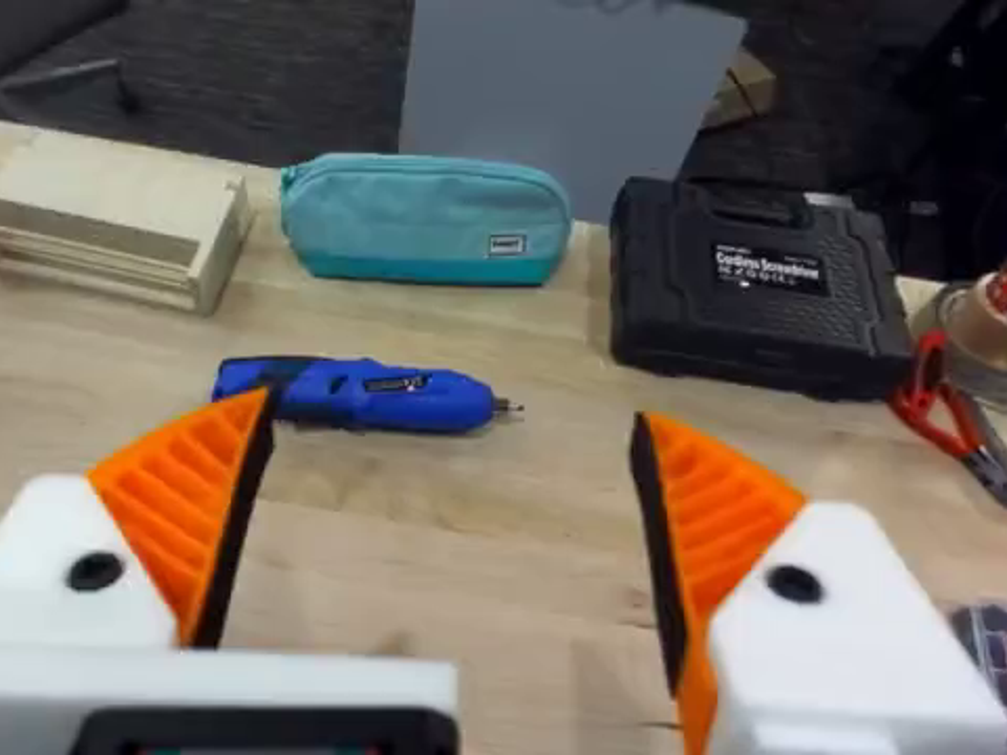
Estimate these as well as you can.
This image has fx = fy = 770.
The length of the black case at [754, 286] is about 0.222 m.
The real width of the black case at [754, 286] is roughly 0.157 m.
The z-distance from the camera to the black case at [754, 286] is 0.597 m.
